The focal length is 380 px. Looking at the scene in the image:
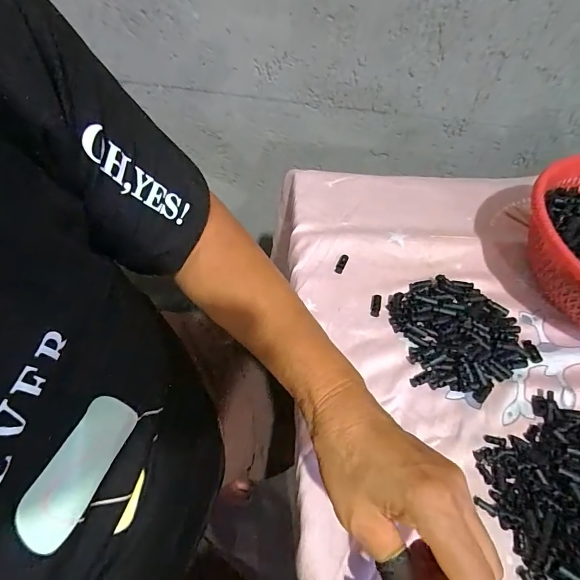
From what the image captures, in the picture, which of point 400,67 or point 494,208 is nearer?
point 494,208

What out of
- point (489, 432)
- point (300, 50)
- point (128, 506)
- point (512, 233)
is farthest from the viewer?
point (300, 50)

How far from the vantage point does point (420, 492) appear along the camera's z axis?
0.653ft

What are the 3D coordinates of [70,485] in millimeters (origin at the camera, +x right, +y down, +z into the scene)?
(-115, 103, 199)

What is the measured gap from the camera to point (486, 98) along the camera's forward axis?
2.340 feet

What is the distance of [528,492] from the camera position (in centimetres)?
30.6

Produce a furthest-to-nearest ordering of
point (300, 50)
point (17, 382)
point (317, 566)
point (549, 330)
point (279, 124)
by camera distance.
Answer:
point (279, 124), point (300, 50), point (549, 330), point (317, 566), point (17, 382)

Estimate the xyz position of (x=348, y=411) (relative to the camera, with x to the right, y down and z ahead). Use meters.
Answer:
(0.038, 0.078, 0.241)

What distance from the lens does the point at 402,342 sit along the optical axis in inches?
15.37

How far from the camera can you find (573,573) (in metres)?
0.271

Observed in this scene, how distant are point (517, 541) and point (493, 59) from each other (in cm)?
71.9

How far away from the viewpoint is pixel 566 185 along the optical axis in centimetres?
46.0

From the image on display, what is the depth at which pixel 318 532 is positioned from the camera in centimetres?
28.8

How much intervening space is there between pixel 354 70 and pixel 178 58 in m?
0.314

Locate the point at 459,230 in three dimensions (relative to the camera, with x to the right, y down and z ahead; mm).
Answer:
(219, -76, 487)

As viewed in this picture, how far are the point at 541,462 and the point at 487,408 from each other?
0.186 feet

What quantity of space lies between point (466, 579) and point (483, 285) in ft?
1.080

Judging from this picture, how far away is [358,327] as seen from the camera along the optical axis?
15.74 inches

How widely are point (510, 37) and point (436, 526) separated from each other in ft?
2.466

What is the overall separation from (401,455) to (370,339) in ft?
0.600

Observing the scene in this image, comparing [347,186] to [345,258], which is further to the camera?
[347,186]

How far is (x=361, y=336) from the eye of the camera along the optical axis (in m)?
0.394

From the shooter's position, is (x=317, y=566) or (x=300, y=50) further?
(x=300, y=50)
